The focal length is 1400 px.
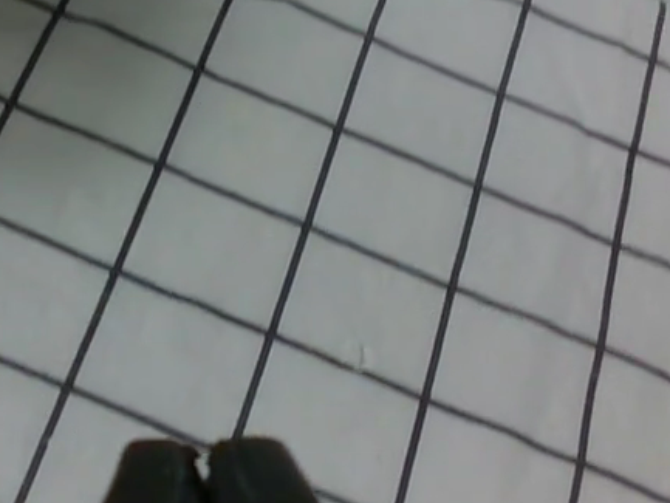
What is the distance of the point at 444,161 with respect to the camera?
0.414 metres

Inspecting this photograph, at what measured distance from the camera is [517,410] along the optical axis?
0.390 metres

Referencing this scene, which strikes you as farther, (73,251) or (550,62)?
(550,62)

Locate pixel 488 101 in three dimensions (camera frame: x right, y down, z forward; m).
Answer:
(0.046, -0.045, 0.428)

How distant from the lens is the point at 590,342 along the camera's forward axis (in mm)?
407

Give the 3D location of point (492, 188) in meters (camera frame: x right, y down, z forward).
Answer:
(0.045, -0.019, 0.417)

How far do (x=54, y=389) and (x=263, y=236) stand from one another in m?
0.074

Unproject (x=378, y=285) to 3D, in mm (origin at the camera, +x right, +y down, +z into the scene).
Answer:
(12, 9, 391)

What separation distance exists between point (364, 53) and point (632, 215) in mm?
92

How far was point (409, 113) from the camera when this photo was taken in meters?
0.417

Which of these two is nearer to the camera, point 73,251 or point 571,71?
point 73,251

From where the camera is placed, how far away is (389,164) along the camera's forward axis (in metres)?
0.407

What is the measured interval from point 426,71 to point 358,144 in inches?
1.41

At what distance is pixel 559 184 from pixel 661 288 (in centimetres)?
4.1

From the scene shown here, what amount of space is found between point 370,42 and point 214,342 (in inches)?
4.36

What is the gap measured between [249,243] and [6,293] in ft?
0.225

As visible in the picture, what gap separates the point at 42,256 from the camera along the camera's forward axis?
0.360 m

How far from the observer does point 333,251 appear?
0.390 meters

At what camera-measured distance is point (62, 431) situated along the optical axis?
344 mm

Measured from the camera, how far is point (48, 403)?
34.5 centimetres
